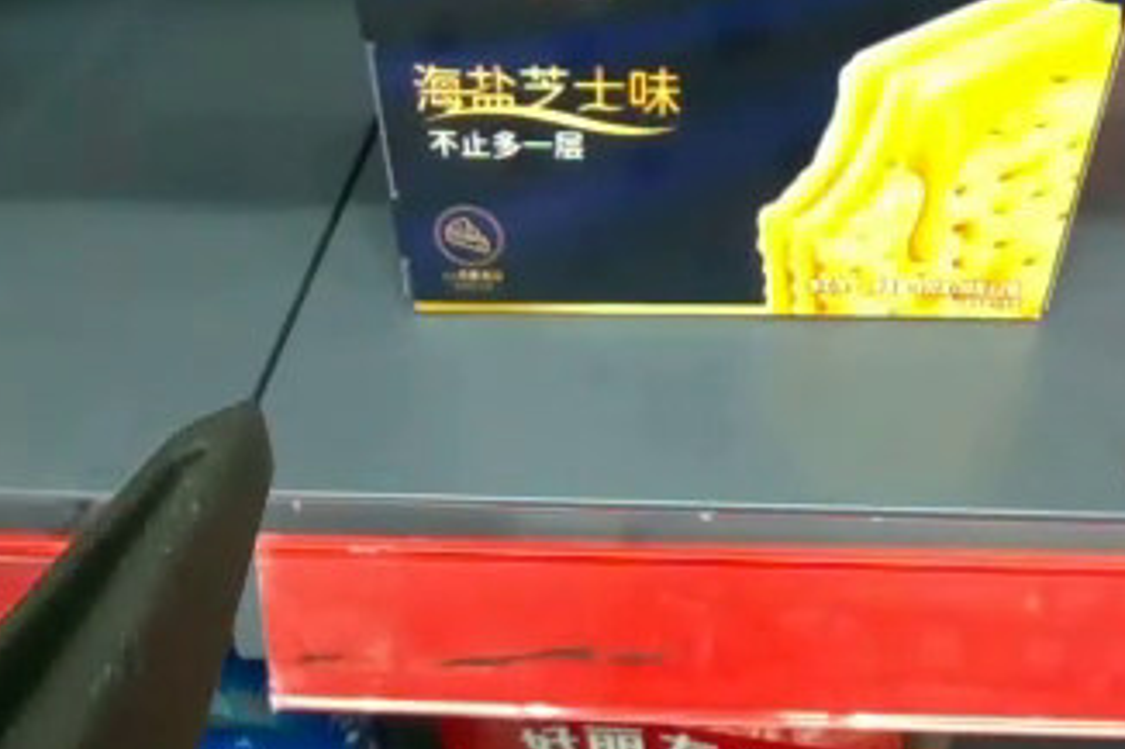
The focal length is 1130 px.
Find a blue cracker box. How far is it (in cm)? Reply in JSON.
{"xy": [760, 84], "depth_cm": 25.5}
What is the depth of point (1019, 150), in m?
0.263
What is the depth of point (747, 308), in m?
0.296
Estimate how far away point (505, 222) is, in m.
0.281
